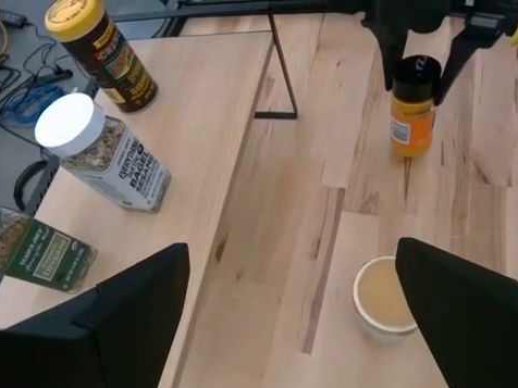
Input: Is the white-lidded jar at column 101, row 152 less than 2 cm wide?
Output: no
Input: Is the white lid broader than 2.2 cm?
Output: yes
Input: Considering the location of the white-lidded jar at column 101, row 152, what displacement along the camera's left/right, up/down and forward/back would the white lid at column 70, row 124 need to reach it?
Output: right by 1.4 cm / down by 1.6 cm / forward by 1.5 cm
